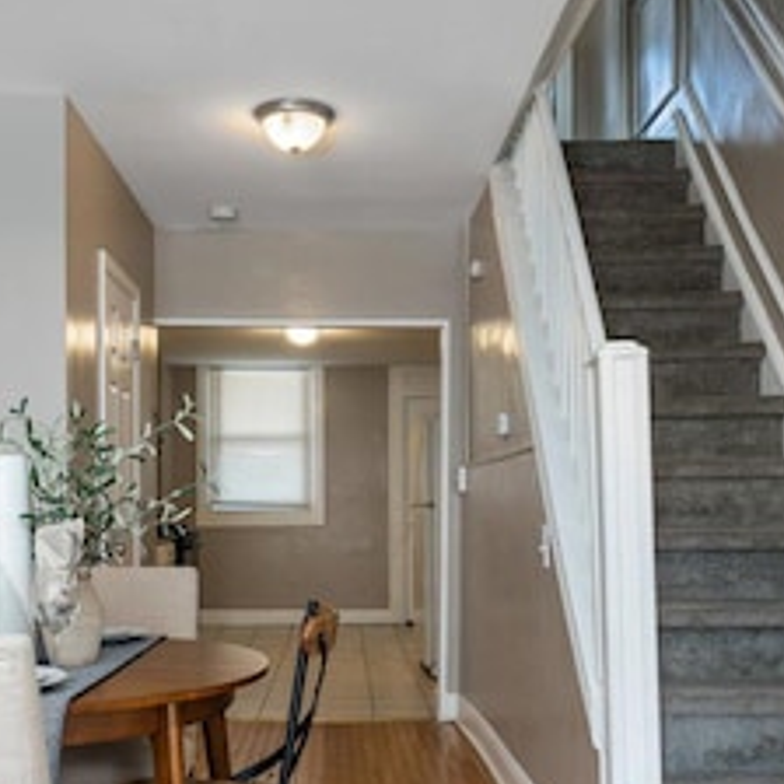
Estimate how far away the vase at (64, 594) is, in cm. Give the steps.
Endpoints: (48, 522), (78, 668)
True size ~ 31.9 cm
Apparent size = sqrt((78 - 48)**2 + (668 - 522)**2) = 149 px
Focal length ~ 1120 px
Distance from the camera = focal length * true size / apparent size = 1120 * 31.9 / 149 = 239.8 cm
